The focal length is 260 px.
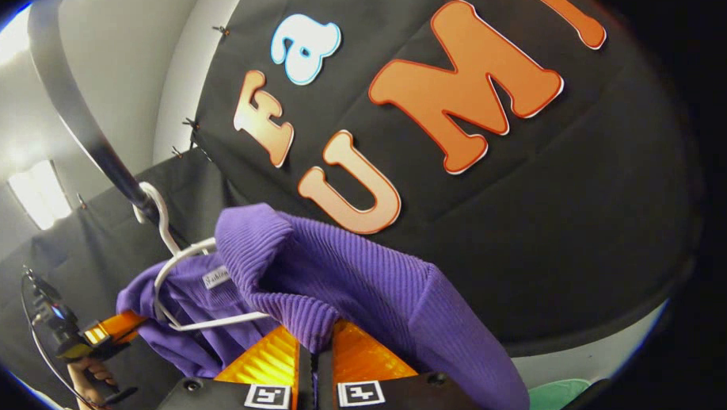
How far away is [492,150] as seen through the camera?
488 millimetres

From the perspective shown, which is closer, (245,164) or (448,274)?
(448,274)

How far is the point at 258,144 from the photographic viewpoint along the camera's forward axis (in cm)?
79.3

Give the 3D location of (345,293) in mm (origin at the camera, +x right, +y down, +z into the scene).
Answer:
(-8, 56, 134)

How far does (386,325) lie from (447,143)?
0.496 m

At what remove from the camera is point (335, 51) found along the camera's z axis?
554mm

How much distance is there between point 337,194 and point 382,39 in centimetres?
50.0

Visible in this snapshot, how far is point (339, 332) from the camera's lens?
0.356ft

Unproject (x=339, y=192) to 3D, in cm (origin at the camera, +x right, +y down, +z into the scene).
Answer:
(-6.9, -4.1, 72.7)

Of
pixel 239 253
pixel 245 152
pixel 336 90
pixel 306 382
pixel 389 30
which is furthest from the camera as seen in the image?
pixel 245 152

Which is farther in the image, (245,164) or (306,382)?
(245,164)

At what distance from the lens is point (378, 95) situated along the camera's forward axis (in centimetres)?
55.4

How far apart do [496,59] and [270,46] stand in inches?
26.05

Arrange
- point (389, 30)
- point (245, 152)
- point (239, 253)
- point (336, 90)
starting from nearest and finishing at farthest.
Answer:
1. point (239, 253)
2. point (389, 30)
3. point (336, 90)
4. point (245, 152)

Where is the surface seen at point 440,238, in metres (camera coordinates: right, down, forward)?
(0.209, 0.099, 0.652)

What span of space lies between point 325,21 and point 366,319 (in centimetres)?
75.7

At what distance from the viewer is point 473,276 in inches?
25.74

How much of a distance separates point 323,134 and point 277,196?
323mm

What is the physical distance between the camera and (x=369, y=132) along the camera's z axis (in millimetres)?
608

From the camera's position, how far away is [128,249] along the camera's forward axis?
686mm

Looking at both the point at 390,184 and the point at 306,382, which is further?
the point at 390,184

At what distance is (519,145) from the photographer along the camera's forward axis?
45.1 cm

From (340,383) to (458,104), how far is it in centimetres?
55.9
